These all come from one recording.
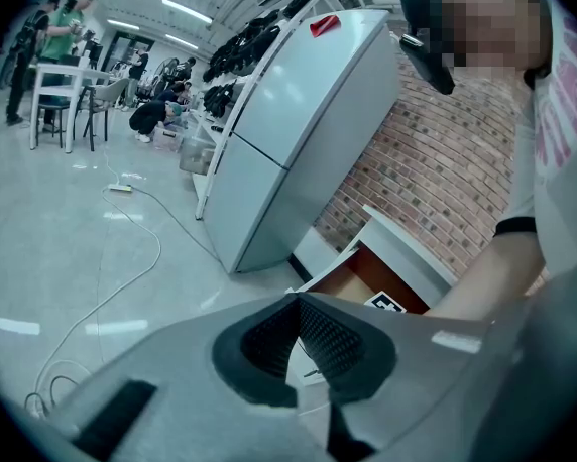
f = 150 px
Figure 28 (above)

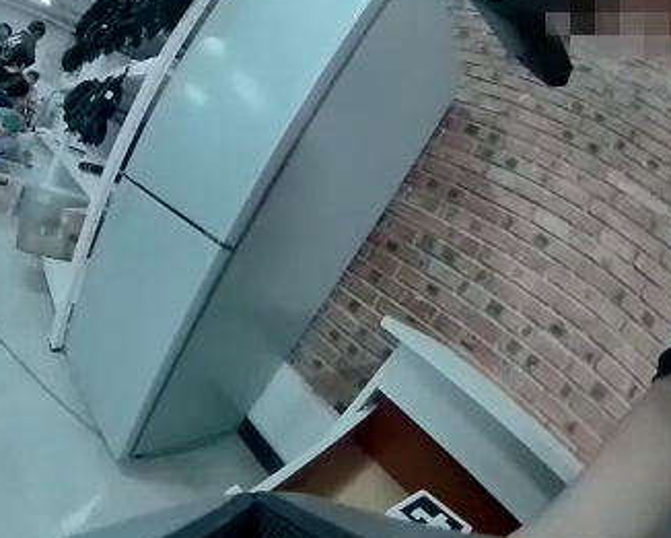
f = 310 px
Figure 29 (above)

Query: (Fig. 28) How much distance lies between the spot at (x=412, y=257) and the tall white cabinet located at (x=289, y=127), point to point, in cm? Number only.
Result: 59.4
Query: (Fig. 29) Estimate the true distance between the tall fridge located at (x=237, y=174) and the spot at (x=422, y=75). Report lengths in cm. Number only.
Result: 59.6
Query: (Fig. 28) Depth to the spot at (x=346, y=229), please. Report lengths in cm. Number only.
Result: 100.2
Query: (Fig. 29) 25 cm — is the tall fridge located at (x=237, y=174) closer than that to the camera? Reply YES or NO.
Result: NO.
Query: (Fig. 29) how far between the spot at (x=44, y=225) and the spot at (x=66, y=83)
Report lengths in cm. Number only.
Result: 172.7
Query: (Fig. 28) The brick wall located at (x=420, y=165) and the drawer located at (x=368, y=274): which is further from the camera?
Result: brick wall
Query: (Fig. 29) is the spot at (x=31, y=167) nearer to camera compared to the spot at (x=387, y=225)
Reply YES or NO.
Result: NO.
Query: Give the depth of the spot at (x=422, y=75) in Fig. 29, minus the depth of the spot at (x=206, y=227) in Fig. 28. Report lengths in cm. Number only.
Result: -18.9
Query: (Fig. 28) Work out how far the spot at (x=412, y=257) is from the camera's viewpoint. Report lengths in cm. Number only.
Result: 31.8
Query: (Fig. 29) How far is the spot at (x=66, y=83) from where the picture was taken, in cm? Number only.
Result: 178.6
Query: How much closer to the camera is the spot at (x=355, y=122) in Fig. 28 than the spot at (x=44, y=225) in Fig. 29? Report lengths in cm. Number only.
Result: 38.7
